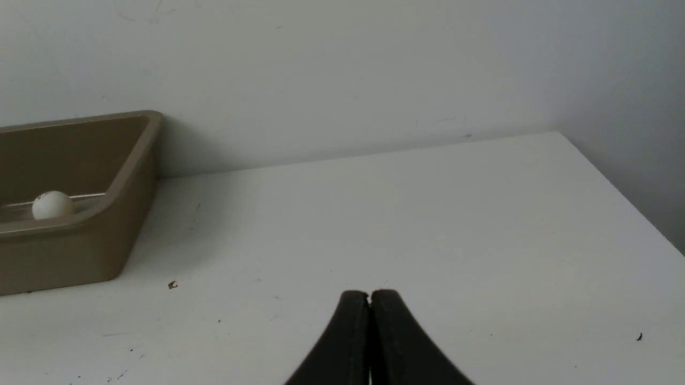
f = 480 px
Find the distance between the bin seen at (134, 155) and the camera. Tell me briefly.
Looks like 45.7 centimeters.
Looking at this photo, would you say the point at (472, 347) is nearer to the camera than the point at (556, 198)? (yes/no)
yes
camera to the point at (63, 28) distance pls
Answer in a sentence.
It's 49.9 centimeters away.
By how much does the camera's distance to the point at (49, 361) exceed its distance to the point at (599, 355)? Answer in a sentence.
The point at (49, 361) is 5.1 centimeters farther back.
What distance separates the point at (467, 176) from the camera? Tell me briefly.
Around 53.2 centimeters.
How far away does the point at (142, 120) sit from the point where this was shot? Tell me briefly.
Around 53.3 centimeters.
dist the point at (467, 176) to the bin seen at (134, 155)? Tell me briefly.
Approximately 34.0 centimeters.
